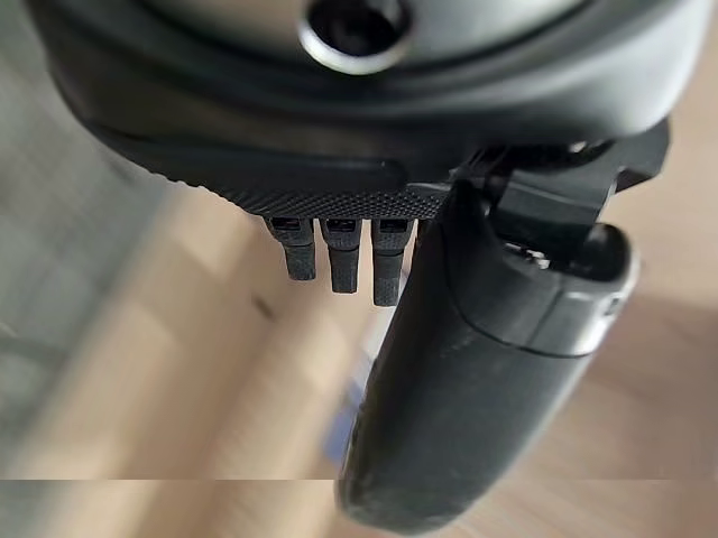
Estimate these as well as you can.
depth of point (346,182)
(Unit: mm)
65
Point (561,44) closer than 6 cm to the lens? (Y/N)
Y
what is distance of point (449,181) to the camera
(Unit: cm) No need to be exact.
6
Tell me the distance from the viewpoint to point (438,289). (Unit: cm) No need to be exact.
6
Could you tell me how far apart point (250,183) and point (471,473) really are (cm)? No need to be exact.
8
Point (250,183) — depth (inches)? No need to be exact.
3
